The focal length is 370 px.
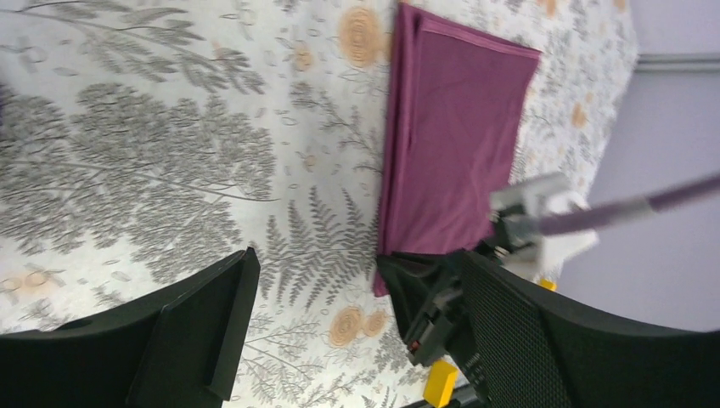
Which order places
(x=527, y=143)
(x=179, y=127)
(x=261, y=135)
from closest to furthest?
(x=179, y=127), (x=261, y=135), (x=527, y=143)

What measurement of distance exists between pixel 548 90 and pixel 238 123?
44.9 cm

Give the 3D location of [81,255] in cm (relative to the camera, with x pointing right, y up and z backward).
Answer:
(-13.6, -2.3, -17.4)

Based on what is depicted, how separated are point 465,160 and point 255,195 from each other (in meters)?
0.238

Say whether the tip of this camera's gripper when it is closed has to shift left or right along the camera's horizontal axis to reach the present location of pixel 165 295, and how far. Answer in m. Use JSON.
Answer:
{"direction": "left", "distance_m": 0.049}

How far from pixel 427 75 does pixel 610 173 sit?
28.15 inches

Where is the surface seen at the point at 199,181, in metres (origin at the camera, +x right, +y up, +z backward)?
(-0.091, 0.015, -0.204)

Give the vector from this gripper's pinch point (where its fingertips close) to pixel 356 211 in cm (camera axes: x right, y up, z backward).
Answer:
(-0.2, 1.6, -14.9)

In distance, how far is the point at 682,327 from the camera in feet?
2.292

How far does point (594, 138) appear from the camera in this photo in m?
0.711

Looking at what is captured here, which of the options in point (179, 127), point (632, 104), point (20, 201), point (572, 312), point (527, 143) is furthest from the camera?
point (632, 104)

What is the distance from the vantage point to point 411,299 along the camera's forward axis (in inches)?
11.01

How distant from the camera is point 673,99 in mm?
767

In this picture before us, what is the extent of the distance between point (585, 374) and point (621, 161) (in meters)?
0.928

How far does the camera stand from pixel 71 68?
154 millimetres

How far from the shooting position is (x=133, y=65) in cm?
16.9

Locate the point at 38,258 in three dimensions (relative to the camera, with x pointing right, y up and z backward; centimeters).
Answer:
(-14.6, -2.3, -16.4)

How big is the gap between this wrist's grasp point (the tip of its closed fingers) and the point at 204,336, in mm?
67

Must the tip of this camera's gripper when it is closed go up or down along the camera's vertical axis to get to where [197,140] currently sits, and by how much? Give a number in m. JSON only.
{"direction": "up", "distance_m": 0.055}

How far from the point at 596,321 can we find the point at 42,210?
20.9cm

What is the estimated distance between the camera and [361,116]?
0.275 meters

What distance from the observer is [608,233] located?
800mm

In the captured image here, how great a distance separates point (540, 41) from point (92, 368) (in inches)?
20.57

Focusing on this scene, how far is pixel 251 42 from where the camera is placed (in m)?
0.204

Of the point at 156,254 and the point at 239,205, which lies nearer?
the point at 156,254

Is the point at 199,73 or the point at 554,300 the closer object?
the point at 554,300
